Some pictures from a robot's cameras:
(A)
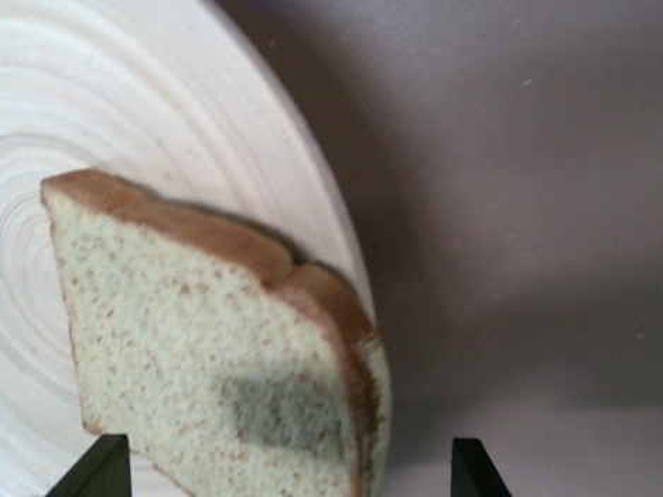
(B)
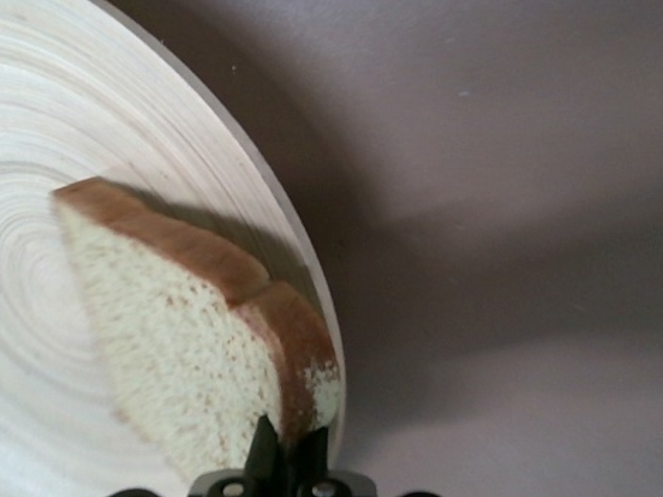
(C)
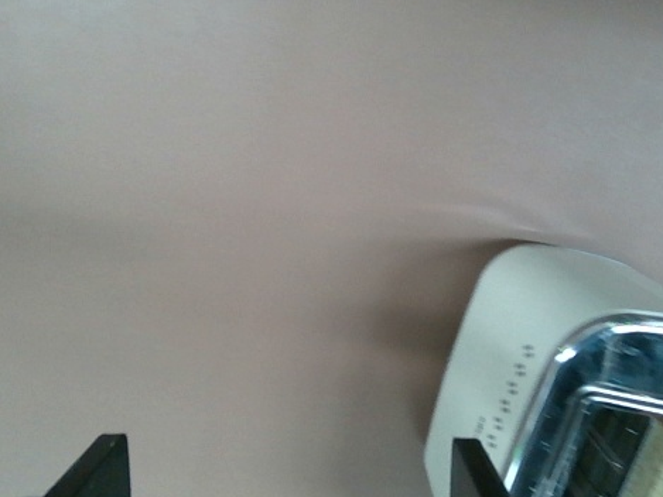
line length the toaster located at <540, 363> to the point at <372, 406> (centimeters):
22.2
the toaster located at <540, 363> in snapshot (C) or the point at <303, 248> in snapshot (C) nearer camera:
toaster located at <540, 363> in snapshot (C)
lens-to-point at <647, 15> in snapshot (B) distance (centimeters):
15.1
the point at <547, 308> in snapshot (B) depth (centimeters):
19.6
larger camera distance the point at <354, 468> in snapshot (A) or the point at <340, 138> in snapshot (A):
point at <340, 138> in snapshot (A)
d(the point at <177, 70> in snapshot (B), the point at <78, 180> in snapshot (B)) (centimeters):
8.5
